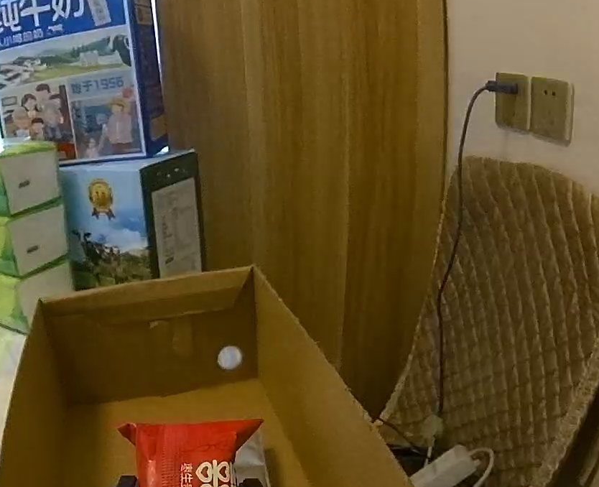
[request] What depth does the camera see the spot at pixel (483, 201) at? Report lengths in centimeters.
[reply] 81.7 cm
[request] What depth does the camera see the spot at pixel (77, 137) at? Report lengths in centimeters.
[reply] 69.1 cm
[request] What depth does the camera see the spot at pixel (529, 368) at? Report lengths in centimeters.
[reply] 69.3 cm
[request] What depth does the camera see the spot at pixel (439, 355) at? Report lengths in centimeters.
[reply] 90.5 cm
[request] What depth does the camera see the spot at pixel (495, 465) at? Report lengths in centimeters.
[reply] 72.8 cm
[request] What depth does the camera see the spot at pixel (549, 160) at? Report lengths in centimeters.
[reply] 74.1 cm
